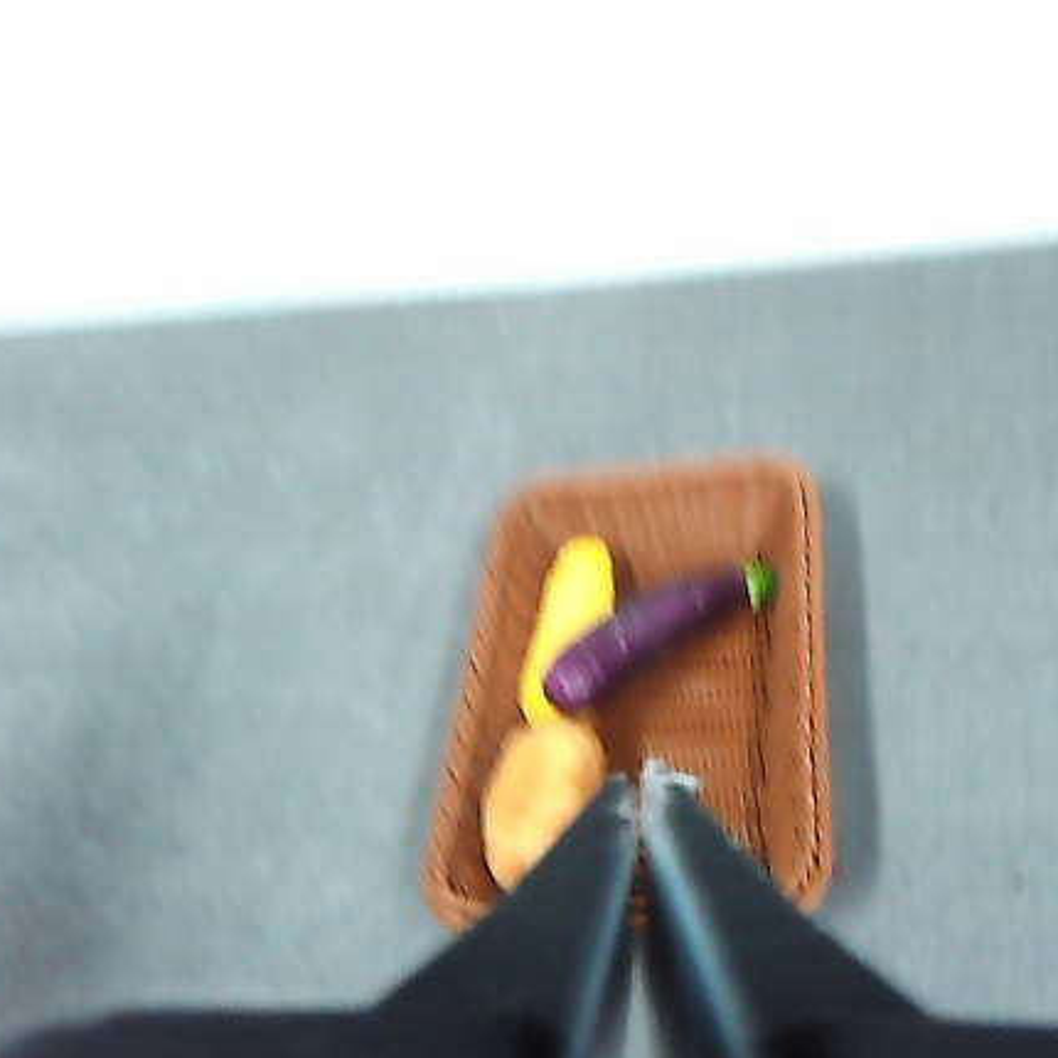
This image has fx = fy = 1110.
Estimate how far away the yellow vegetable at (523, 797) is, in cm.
53.4
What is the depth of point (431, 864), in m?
0.52
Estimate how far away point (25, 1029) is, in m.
0.57
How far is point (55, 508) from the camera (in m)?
0.82
